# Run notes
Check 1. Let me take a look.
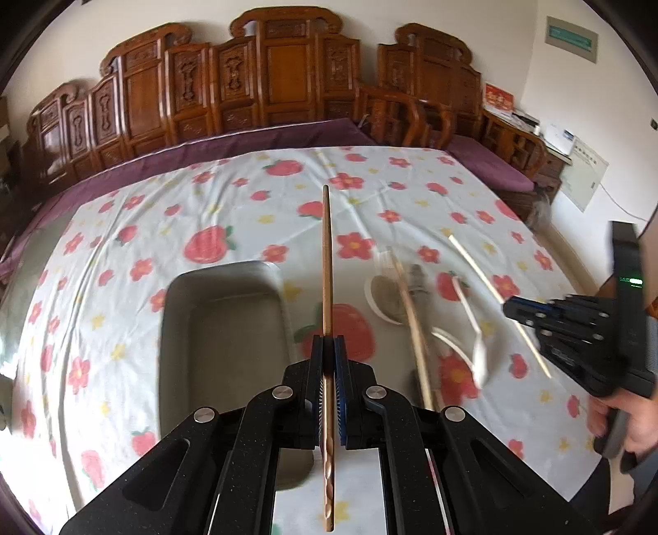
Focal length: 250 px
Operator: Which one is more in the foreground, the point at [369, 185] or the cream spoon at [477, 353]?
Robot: The cream spoon at [477, 353] is nearer the lens.
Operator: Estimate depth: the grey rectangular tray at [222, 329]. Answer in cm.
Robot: I'd estimate 25 cm.
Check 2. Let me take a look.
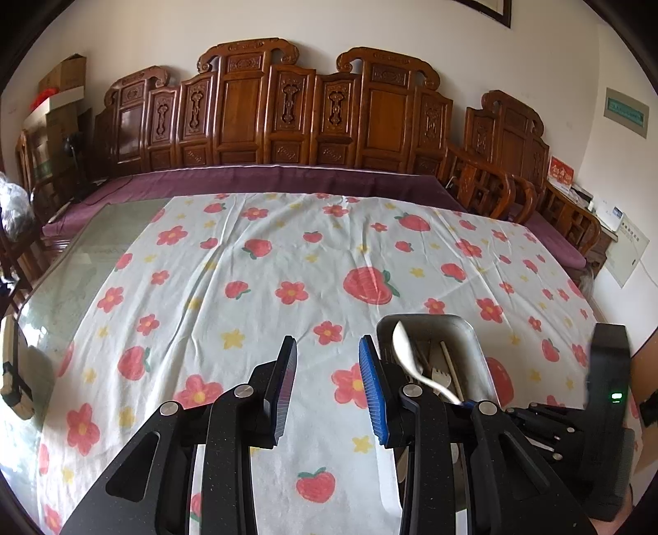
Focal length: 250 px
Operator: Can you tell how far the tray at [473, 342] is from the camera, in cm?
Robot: Roughly 25 cm from the viewpoint.
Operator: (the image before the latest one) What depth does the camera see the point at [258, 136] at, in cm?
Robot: Approximately 88 cm.
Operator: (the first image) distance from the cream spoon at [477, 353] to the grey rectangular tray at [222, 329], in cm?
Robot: Roughly 27 cm in a straight line.
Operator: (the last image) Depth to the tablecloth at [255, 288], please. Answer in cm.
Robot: 34 cm.
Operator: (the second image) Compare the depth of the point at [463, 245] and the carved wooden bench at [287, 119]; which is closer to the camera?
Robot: The point at [463, 245].
